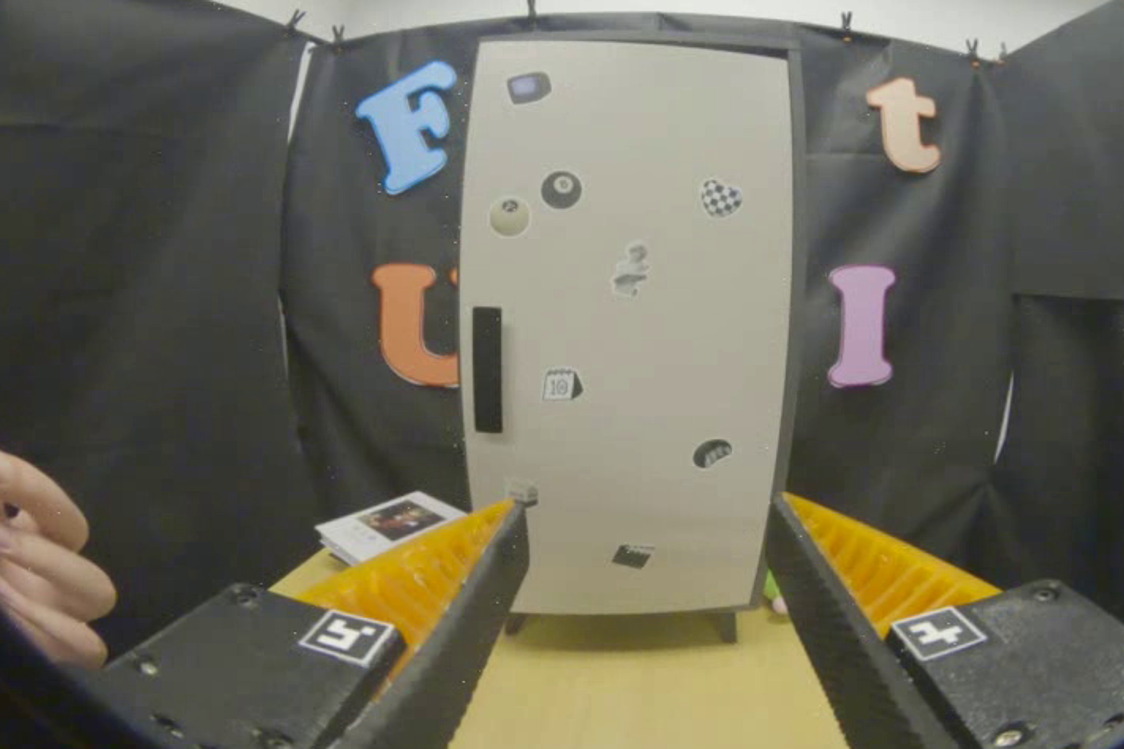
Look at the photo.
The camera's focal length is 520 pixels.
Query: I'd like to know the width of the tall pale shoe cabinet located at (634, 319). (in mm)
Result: Around 372 mm across.
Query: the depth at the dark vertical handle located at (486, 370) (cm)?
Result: Roughly 56.0 cm from the viewpoint.
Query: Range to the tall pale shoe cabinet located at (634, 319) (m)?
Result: It's 0.560 m away.
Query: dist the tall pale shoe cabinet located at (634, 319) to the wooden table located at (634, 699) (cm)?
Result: Straight line: 57.5 cm.
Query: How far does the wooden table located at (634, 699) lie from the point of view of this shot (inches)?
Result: Its depth is about 20.0 in.
